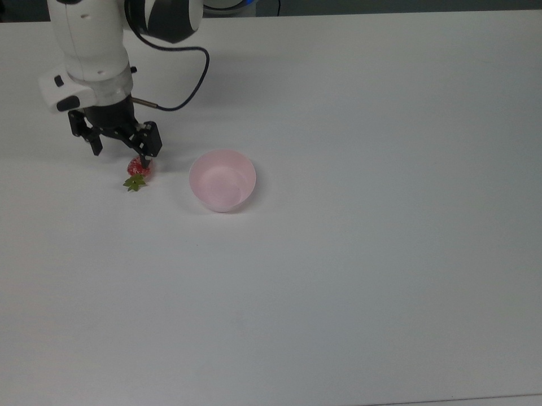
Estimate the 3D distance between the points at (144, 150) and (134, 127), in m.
0.051
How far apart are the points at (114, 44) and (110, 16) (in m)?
0.039
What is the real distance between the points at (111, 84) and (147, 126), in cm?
11.4
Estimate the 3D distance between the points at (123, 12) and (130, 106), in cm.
14.3
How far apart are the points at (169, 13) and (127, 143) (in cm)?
23.9
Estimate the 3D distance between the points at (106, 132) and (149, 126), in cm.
8.0
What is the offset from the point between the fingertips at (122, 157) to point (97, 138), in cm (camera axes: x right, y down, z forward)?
-3.9, -3.0, -1.5
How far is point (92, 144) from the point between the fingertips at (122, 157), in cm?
5.5
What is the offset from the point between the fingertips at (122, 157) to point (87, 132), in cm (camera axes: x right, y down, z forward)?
-4.8, -3.8, -3.9
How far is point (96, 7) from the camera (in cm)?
60.9
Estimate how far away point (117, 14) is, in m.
0.646
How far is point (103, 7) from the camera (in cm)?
61.6
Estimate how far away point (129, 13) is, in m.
0.685
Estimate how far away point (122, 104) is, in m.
0.754
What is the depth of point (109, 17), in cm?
63.0
